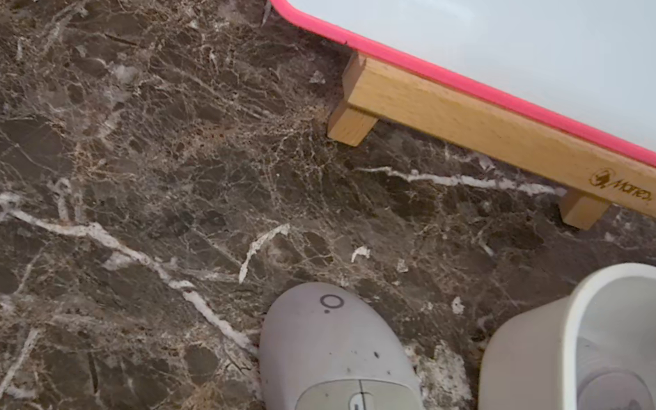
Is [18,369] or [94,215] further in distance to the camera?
[94,215]

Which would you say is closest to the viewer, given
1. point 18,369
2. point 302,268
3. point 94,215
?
point 18,369

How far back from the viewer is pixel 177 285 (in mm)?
211

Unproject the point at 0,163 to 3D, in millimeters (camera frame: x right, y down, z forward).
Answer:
(-152, -19, 197)

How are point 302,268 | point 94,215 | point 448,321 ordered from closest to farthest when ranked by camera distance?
1. point 94,215
2. point 302,268
3. point 448,321

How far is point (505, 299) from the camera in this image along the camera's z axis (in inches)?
11.30

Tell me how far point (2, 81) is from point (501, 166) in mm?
286

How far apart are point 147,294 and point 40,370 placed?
0.181 ft

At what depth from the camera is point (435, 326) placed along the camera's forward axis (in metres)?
0.262

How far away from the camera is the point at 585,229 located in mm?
326

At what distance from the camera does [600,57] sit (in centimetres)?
25.4

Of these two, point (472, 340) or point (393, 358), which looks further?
point (472, 340)

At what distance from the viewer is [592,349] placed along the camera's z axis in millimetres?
282

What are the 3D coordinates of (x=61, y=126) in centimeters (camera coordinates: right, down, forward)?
(-13.1, -3.7, 21.6)

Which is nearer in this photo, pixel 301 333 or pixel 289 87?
pixel 301 333

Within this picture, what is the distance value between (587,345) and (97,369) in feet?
0.840

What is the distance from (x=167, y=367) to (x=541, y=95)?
216 millimetres

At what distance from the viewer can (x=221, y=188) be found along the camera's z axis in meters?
0.239

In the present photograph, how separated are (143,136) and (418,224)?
0.516 feet

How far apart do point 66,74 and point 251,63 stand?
10.1cm

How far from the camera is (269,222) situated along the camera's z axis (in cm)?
24.4

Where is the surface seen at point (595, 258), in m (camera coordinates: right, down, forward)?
(0.158, 0.034, 0.326)

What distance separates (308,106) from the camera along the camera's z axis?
0.922 feet
